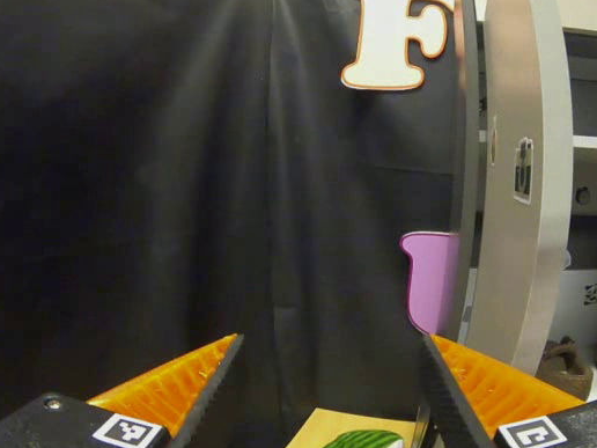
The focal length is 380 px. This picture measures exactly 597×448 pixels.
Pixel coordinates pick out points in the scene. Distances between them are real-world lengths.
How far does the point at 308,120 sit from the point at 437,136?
0.782 feet

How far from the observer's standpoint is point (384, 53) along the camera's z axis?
59.1 centimetres

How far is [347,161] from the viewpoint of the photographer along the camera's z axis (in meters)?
0.662

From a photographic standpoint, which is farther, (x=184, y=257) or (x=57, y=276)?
(x=184, y=257)

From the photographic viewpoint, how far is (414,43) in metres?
0.569

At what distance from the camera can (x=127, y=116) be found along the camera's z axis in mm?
359

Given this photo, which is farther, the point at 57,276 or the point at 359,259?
the point at 359,259

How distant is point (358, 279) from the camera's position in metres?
0.708

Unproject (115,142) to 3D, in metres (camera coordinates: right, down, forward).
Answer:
(-0.196, -0.090, 0.349)

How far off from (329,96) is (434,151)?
0.738ft

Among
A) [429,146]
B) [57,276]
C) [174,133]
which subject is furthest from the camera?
[429,146]

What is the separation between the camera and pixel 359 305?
71.9cm

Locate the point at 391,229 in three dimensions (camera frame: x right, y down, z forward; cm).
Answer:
(17.0, 1.4, 66.6)

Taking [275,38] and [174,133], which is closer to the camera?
[174,133]

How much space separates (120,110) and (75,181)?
0.332 feet

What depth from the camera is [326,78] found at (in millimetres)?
640

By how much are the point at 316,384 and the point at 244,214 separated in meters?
0.499

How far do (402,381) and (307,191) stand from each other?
511 millimetres

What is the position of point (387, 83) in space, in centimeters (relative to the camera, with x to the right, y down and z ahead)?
(15.6, -28.3, 60.3)

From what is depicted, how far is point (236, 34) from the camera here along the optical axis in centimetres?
53.4

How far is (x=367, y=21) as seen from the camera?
1.923 feet

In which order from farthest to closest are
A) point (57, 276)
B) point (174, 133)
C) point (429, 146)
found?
1. point (429, 146)
2. point (174, 133)
3. point (57, 276)

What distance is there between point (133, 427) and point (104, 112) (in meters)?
0.350
